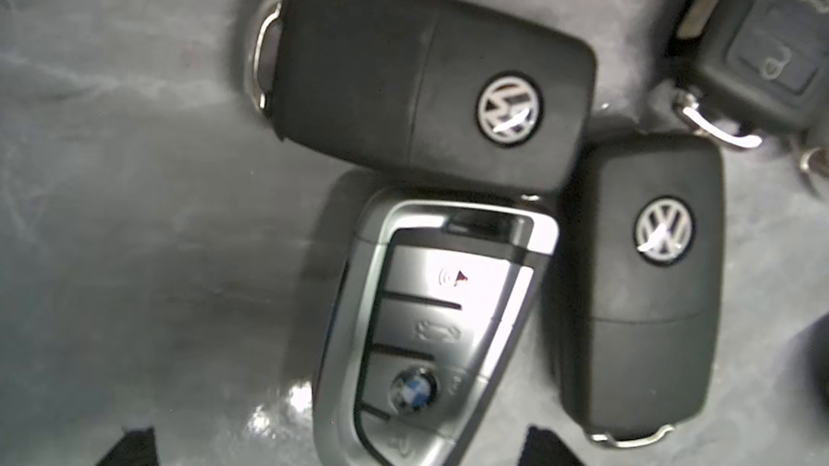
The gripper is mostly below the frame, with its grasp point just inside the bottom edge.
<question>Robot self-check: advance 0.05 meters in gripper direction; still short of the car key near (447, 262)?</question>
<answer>no</answer>
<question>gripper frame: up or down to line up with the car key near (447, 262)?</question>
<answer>up</answer>
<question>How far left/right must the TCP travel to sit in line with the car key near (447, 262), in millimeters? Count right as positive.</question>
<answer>+20</answer>
